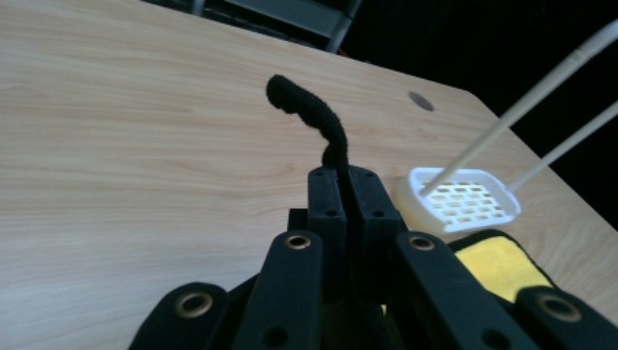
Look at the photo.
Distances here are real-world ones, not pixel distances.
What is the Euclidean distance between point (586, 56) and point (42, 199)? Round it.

12in

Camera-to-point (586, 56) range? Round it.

7in

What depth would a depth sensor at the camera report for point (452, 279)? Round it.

2in

